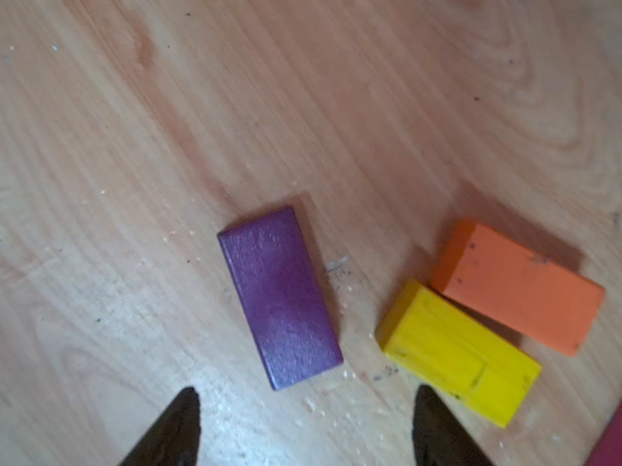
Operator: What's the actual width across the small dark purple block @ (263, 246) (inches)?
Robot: Approximately 1.1 in.
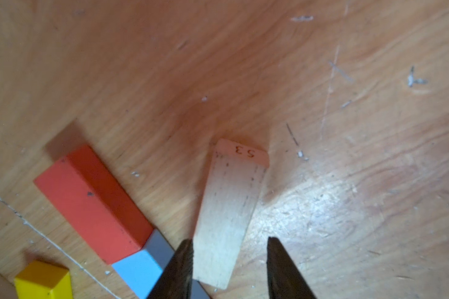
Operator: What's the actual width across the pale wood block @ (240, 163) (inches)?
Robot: Approximately 0.9 in.
